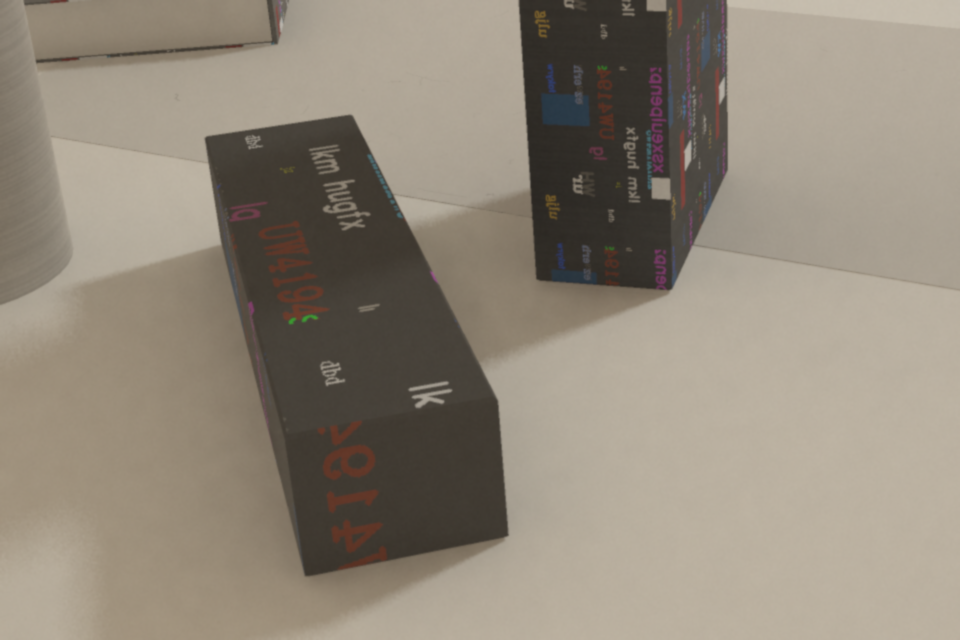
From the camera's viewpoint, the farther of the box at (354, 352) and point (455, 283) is point (455, 283).
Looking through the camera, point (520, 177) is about 55.4cm away.
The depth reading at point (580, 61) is 44.9cm.
